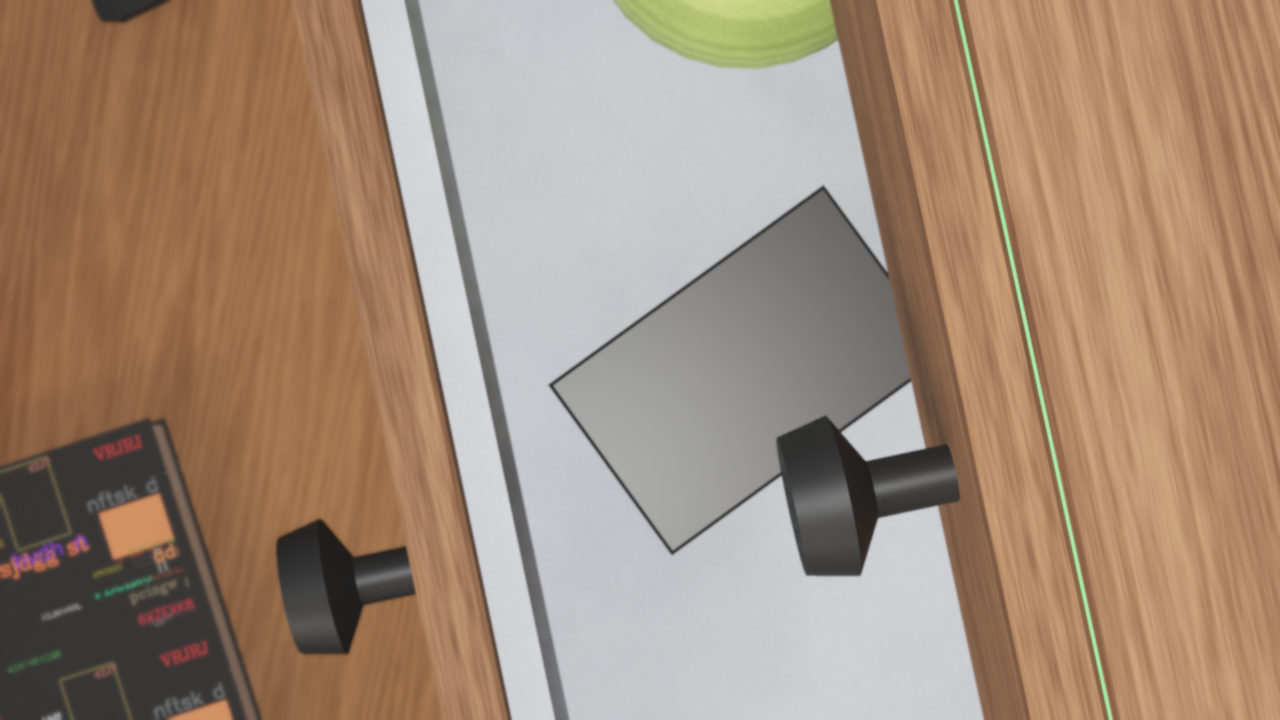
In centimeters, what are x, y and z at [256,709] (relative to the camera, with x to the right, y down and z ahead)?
(-11.9, 10.9, 79.6)

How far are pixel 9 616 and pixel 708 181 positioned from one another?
32.4 cm

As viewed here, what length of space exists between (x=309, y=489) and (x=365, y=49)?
33.5 cm

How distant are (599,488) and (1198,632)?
0.18m

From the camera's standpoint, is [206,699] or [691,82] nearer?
[691,82]

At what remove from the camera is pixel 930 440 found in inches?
18.01

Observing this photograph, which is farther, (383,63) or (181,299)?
(181,299)

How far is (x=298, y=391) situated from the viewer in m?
0.80

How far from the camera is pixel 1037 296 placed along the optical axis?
0.39 meters

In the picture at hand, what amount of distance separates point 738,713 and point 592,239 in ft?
0.35

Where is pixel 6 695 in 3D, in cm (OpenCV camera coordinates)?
(-19.1, 10.1, 77.1)

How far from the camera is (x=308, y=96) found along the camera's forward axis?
0.80 m

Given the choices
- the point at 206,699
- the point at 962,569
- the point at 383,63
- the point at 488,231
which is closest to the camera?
the point at 962,569

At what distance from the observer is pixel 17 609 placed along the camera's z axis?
2.533 feet

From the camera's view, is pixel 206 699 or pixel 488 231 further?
pixel 206 699

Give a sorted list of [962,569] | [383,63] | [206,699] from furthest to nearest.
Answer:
[206,699] > [383,63] > [962,569]

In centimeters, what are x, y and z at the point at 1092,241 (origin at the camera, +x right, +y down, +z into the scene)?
(6.9, -1.8, 39.1)

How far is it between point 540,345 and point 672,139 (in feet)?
0.17

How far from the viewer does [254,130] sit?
0.80 meters

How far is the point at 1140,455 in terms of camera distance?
1.280 feet

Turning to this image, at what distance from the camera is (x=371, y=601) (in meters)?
0.51

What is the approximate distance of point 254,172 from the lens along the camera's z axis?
2.629ft

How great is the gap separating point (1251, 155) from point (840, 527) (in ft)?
0.29
